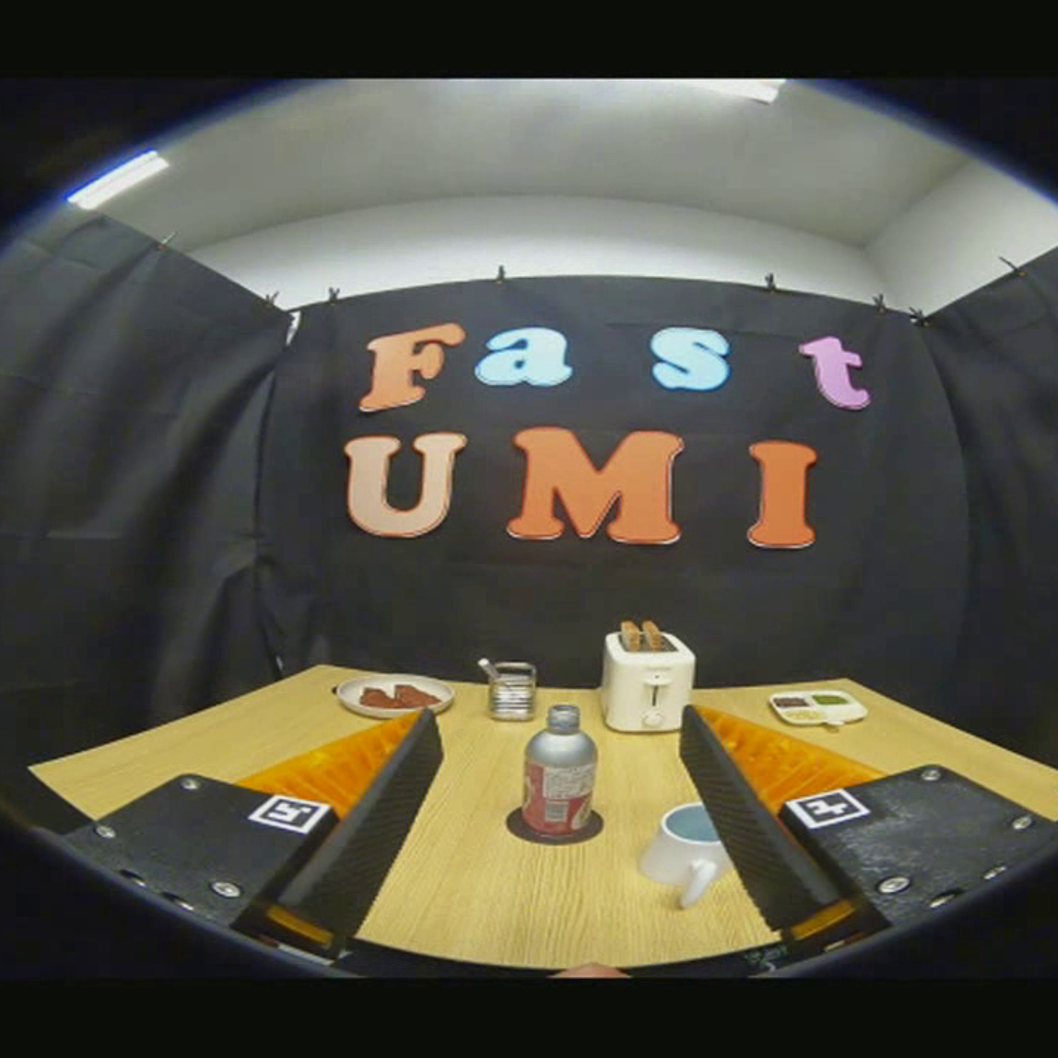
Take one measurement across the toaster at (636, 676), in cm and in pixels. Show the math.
True size ≈ 14.3 cm
Opposite edges: (602, 673), (692, 682)
Size in pixels = √((692 - 602)² + (682 - 673)²) = 90 px
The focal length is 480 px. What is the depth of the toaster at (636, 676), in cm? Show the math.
Depth = focal length × true size / size in pixels = 480 × 14.3 / 90 = 76.3 cm
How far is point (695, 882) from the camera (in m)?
0.27
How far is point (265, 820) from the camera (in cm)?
6.9
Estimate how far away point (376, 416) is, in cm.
114.7
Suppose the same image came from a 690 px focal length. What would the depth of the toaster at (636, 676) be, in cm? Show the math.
Depth = focal length × true size / size in pixels = 690 × 14.3 / 90 = 109.6 cm
